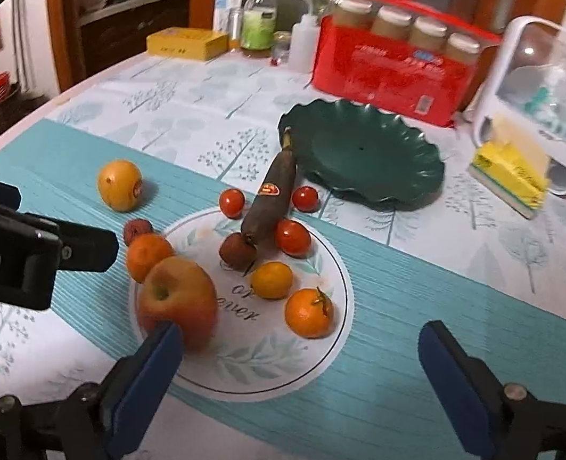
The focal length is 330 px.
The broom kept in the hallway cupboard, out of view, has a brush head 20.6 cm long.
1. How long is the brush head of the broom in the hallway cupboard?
The broom's brush head is 20.6 cm long.
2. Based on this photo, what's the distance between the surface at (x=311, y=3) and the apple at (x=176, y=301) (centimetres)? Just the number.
62.1
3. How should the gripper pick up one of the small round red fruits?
Close on it slowly and gently around its sides so it doesn't get squashed or roll away.
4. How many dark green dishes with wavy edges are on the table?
There is one dark green dish with a wavy edge.
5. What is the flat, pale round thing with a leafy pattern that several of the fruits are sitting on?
A plate or round placemat
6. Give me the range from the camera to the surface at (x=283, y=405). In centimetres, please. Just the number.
21.9
